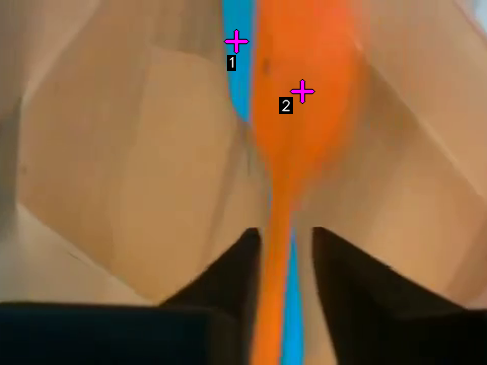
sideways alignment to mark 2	right: 0.01 m
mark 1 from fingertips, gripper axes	left: 0.02 m, up: 0.06 m, forward: 0.05 m
